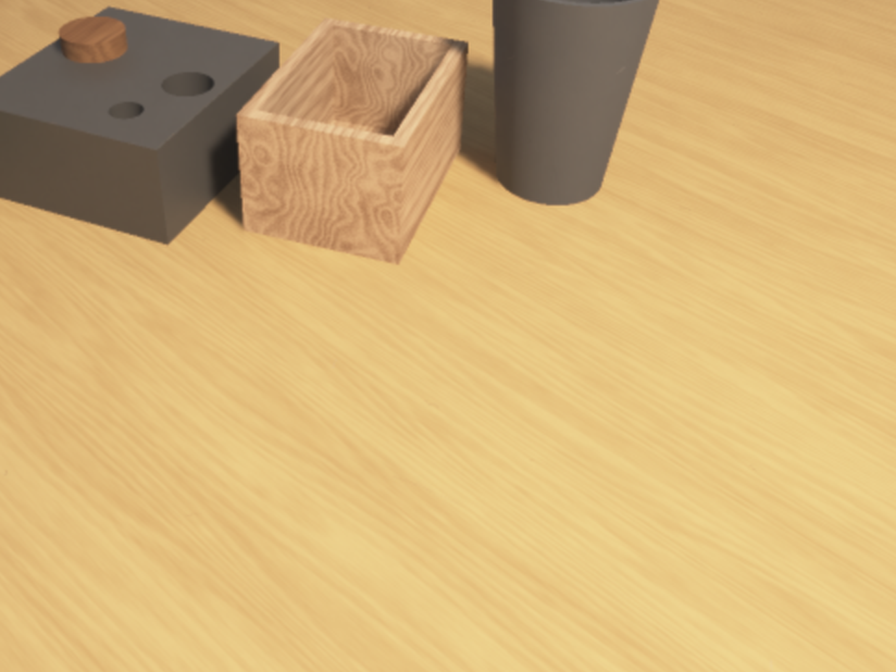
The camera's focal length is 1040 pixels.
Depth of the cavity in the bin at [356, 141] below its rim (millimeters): 51
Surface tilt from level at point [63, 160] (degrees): 90
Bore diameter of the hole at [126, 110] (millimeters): 15
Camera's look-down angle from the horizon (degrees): 41
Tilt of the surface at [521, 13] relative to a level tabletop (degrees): 84
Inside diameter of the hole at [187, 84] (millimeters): 23
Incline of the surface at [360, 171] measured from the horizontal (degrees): 90
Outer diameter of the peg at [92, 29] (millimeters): 29
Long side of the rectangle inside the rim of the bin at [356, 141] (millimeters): 86
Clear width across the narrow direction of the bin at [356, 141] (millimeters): 58
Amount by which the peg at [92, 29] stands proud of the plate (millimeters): 9
